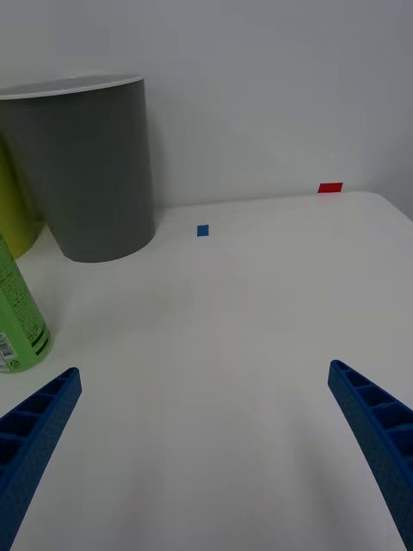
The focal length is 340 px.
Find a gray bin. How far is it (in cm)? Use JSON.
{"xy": [88, 159], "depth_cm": 40.8}
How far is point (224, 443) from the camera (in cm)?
26.9
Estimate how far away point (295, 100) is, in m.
0.548
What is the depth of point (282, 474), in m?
0.246
